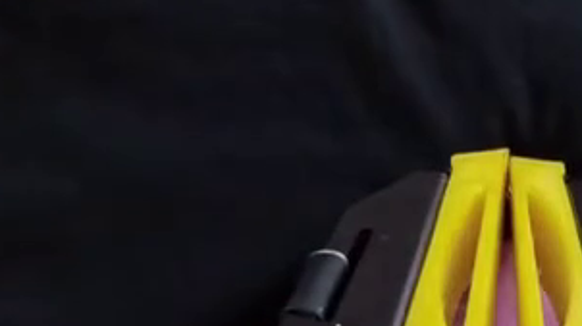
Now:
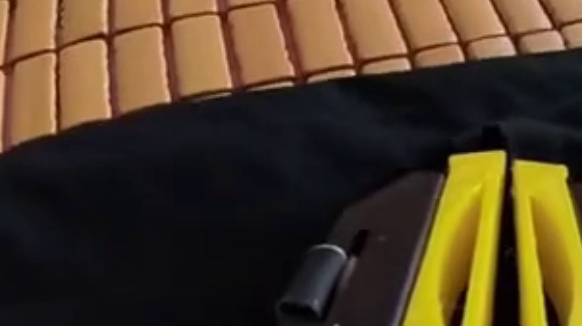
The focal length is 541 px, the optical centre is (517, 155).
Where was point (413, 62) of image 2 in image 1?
out of view
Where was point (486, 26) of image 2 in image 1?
out of view
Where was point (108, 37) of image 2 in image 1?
out of view
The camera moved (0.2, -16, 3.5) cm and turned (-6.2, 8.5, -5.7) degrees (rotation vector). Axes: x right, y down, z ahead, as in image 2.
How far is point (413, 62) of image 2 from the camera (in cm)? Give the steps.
Match in image 1: out of view, so can't triangulate
Depth ~ 25.1 cm
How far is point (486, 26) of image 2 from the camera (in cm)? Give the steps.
Match in image 1: out of view, so can't triangulate
Depth ~ 27.3 cm
